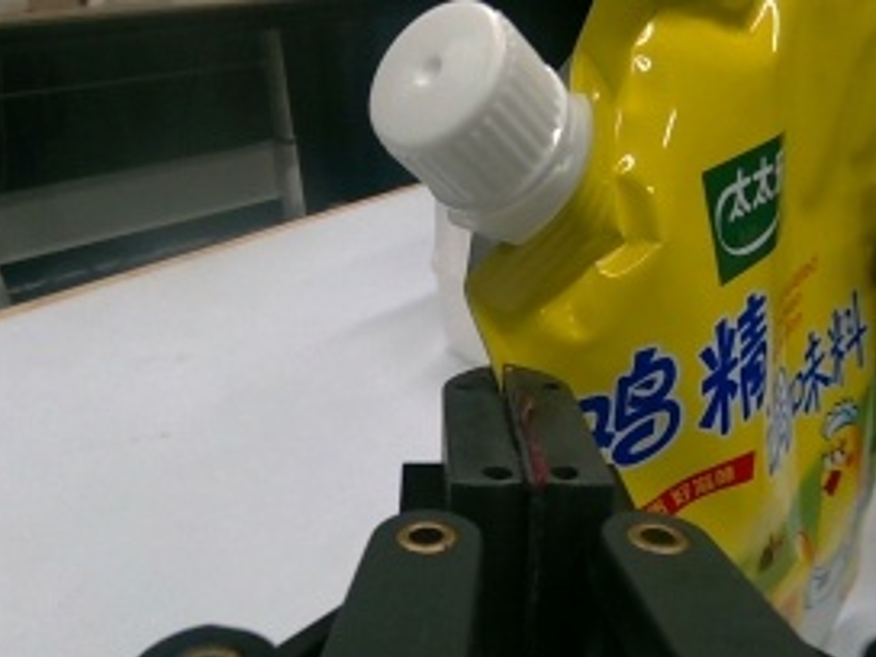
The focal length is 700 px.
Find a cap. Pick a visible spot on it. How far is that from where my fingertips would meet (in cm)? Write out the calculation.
Where the fingertips would meet: at (491, 433), depth ≈ 11.4 cm
Cap: at (481, 120), depth ≈ 8.9 cm
Forward = object depth − fingertip depth = 8.9 − 11.4 = -2.5 cm
Right of the fingertips ≈ -0.3 cm
Down from the fingertips ≈ -4.1 cm
Total distance = √(forward² + right² + down²) = √((-2.5)² + (-0.3)² + (-4.1)²) = 4.8 cm
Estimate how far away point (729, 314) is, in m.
0.116
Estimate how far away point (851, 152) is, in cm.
14.4
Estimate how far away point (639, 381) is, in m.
0.113
